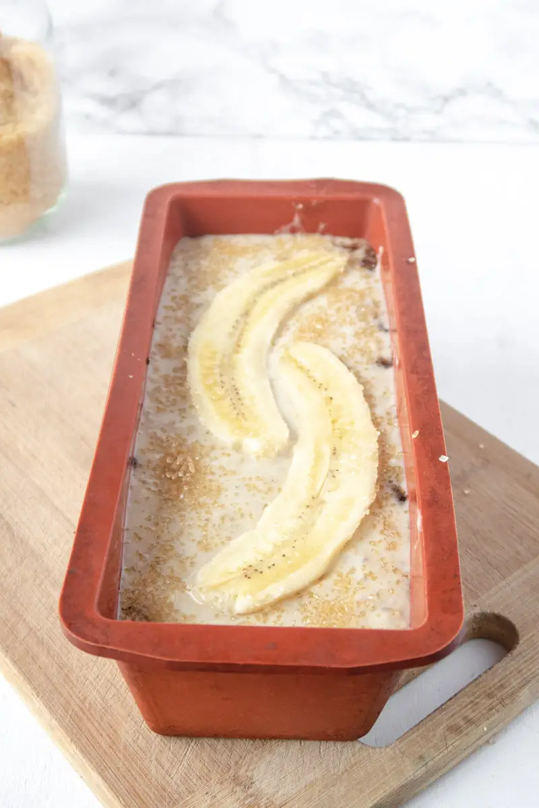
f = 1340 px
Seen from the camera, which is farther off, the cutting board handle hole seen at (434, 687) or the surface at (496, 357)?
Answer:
The more distant is the surface at (496, 357).
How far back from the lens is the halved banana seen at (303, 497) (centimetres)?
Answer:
I'd estimate 51.6 centimetres.
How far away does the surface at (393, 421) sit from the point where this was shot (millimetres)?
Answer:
It's 554 millimetres away.
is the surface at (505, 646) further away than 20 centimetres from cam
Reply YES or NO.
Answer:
YES.
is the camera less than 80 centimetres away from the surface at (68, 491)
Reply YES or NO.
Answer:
YES.
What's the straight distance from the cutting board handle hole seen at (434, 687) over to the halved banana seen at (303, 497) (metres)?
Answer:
The distance is about 0.097 metres.
